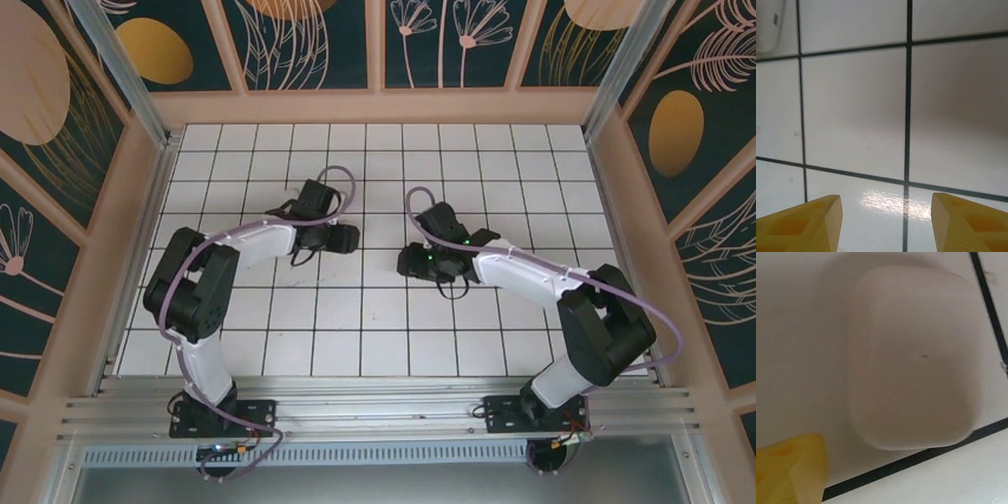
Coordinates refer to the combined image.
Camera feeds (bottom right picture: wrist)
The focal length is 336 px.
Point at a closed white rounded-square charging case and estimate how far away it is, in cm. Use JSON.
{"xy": [912, 358], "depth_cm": 10.6}
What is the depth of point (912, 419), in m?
0.105
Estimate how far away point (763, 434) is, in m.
0.111
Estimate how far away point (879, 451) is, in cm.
11.9
